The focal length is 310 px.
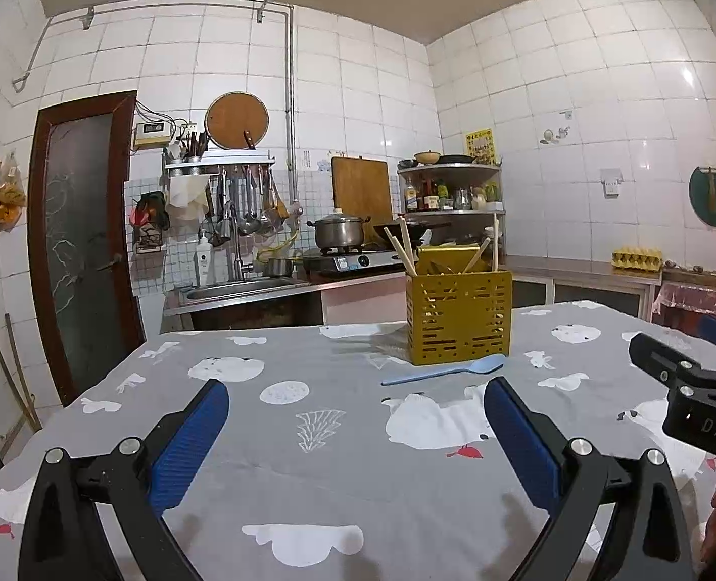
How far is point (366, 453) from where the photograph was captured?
24.6cm

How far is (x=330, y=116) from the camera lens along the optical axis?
5.809ft

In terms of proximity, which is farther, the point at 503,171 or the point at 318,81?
the point at 503,171

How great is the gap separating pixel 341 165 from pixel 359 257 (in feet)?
2.517

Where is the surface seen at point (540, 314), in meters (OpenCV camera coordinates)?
(0.391, 0.050, 0.588)

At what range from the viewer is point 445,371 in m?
0.393

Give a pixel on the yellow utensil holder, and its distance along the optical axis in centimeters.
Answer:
(459,315), 42.0 centimeters

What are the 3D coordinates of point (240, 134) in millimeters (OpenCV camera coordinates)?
(-637, -855, 1470)

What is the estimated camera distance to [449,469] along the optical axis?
0.699 feet

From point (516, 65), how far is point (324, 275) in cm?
200.8

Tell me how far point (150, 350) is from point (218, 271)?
1.101 m

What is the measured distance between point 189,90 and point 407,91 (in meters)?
1.621

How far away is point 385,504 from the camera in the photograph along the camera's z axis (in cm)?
18.4

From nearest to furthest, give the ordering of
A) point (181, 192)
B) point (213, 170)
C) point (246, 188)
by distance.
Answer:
point (181, 192)
point (213, 170)
point (246, 188)

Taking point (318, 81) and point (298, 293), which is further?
point (318, 81)

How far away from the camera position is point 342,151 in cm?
184.9

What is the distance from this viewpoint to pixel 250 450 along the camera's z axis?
0.247m

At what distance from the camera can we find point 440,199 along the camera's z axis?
206.1cm
